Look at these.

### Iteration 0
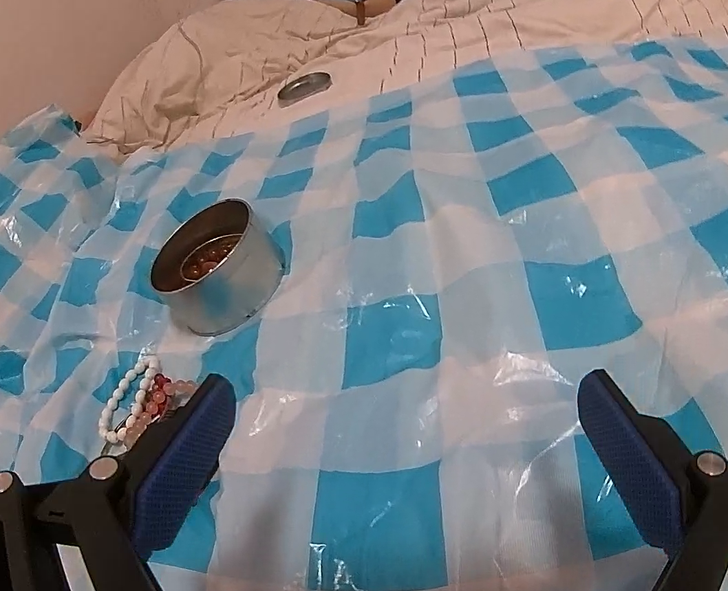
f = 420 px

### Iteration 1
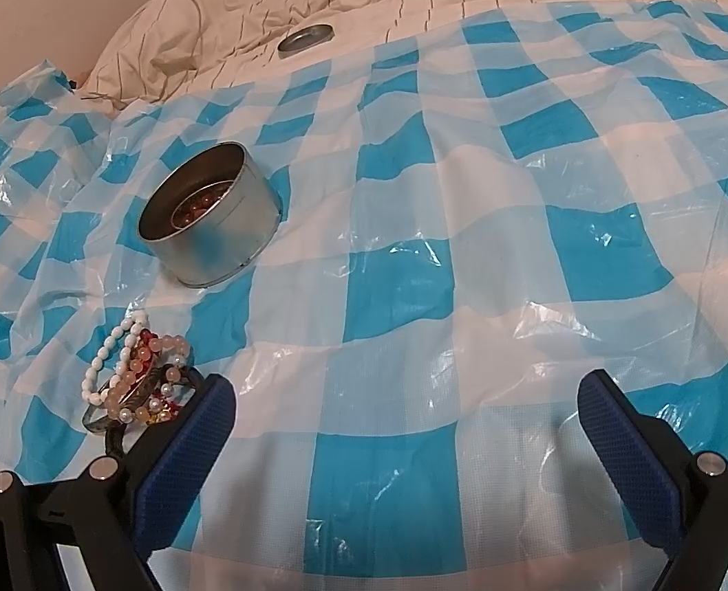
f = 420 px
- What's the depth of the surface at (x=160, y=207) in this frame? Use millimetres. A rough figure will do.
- Roughly 301 mm.
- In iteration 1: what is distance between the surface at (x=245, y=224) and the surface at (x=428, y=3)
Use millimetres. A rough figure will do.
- About 580 mm apart.
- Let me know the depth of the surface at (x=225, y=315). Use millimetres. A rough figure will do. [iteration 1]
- The surface at (x=225, y=315) sits about 241 mm away.
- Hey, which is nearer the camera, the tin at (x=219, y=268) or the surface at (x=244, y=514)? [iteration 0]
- Should be the surface at (x=244, y=514).
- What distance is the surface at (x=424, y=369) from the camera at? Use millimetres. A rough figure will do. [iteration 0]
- 211 mm or so.
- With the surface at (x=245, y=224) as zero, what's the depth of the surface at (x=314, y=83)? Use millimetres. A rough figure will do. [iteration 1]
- It's 196 mm deeper.
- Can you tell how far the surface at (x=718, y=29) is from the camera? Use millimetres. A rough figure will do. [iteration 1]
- The depth is 291 mm.
